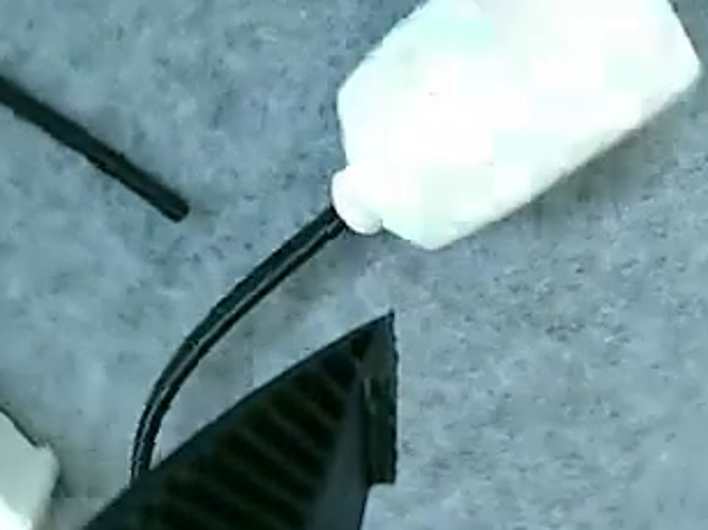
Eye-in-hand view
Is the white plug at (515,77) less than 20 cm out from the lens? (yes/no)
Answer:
yes
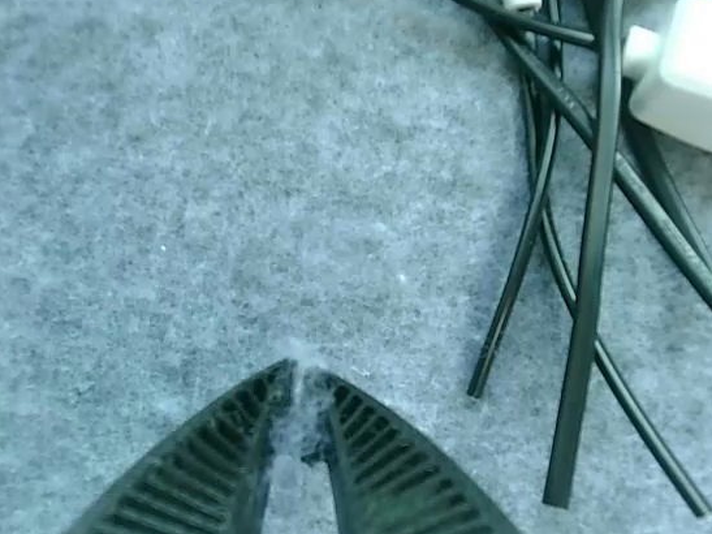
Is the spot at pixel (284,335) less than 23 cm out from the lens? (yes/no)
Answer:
yes
